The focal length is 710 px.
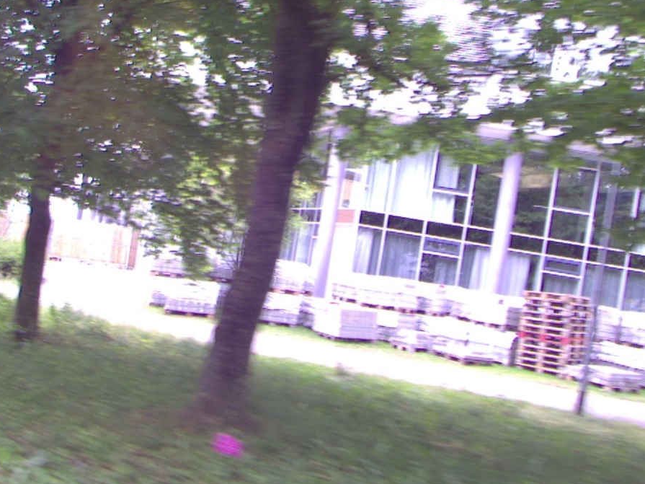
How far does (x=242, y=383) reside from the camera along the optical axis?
5325 millimetres

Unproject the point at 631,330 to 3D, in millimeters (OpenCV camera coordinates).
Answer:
(7059, 1940, 16191)

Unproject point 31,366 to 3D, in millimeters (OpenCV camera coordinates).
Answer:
(-2913, 1199, 7041)

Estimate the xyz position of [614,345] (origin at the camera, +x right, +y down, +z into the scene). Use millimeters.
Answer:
(6821, 2328, 16552)

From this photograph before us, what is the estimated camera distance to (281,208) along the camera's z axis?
5477 millimetres

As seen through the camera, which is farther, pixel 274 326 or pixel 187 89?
pixel 274 326

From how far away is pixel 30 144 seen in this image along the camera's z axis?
582 cm

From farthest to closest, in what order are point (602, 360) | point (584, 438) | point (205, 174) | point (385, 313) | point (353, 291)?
1. point (353, 291)
2. point (385, 313)
3. point (602, 360)
4. point (205, 174)
5. point (584, 438)

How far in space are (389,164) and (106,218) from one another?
166 inches

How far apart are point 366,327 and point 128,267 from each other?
24142mm

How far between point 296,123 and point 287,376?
445 centimetres

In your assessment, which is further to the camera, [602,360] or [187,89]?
[602,360]

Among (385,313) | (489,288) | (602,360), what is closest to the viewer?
(602,360)

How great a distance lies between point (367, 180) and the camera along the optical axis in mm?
23246

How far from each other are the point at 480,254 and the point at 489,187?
813 cm

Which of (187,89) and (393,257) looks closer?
(187,89)

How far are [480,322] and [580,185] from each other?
11140 mm

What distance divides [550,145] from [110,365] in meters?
5.41

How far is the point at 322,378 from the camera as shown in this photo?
9484 millimetres

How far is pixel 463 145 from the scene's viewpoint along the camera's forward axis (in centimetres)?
950

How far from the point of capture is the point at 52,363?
739 centimetres

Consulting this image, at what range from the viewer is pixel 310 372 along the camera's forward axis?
9.93m

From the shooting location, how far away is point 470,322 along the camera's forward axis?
1810 centimetres
